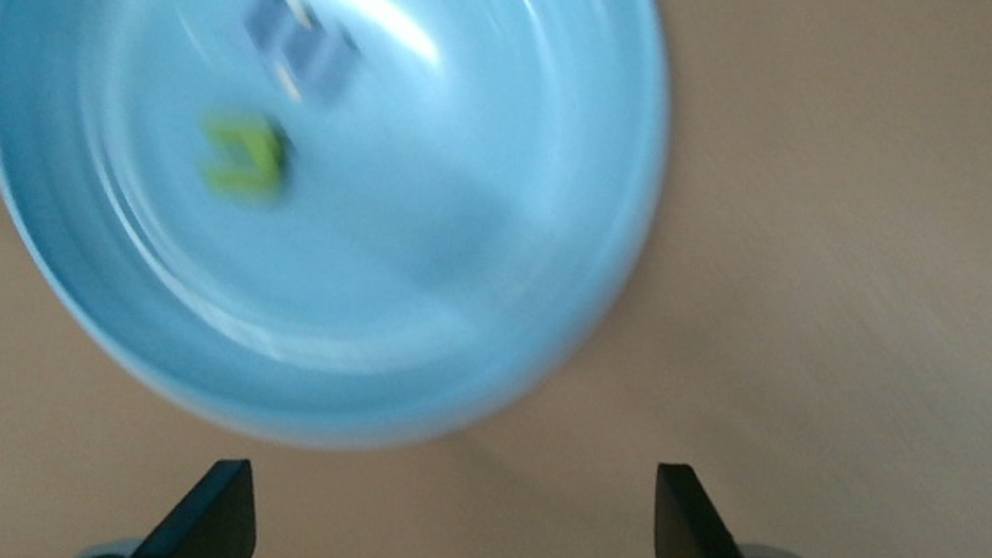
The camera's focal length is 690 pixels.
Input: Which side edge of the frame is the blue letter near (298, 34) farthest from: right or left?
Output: right
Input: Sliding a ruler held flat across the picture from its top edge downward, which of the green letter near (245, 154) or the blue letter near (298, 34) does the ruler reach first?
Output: the blue letter
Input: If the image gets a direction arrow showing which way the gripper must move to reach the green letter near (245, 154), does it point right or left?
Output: left
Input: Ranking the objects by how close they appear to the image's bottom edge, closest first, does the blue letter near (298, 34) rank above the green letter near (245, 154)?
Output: no
